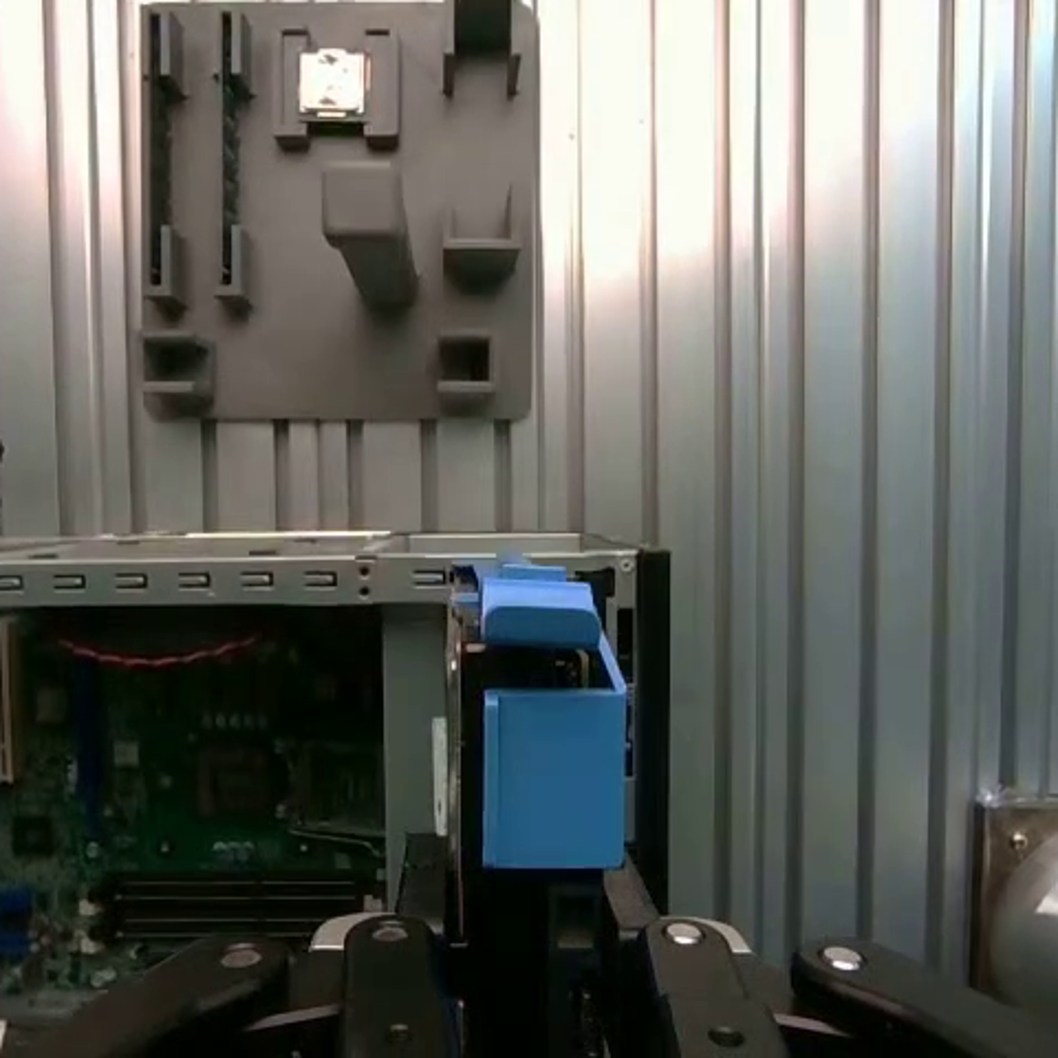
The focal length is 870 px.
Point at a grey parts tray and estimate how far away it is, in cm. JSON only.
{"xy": [395, 325], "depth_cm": 46.0}
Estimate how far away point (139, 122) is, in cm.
43.7
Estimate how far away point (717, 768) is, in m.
0.476
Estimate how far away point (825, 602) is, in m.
0.470
